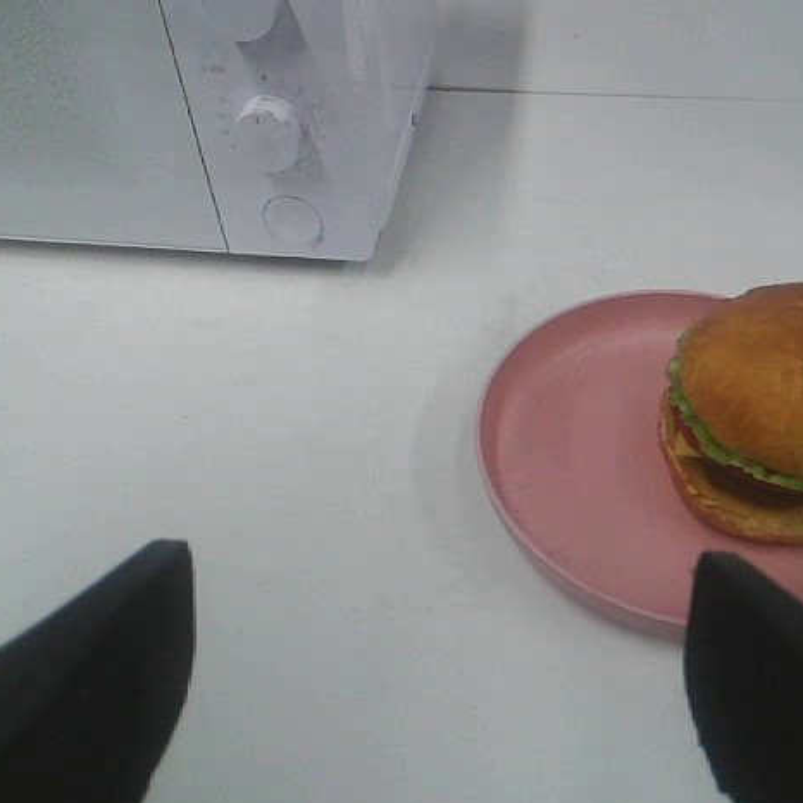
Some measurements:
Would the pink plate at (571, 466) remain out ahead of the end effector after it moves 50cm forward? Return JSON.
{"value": false}
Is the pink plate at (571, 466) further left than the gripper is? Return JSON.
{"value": false}
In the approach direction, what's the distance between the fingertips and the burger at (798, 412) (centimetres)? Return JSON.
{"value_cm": 21.7}
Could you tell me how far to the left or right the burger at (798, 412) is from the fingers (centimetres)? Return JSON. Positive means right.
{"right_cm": 14.5}
